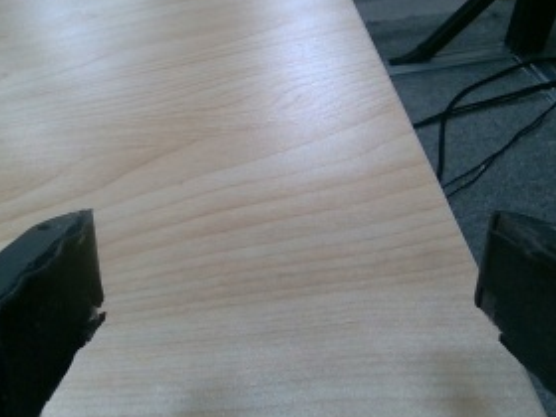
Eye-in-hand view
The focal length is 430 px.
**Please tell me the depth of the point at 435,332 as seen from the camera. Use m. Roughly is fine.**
about 0.12 meters

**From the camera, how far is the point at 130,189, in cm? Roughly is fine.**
about 17 centimeters

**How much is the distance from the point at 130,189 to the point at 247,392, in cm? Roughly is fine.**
about 10 centimeters

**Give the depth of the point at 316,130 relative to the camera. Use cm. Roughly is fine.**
about 18 centimeters

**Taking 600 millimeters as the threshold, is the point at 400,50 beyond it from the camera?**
yes

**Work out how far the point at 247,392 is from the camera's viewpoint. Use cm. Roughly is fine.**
about 11 centimeters

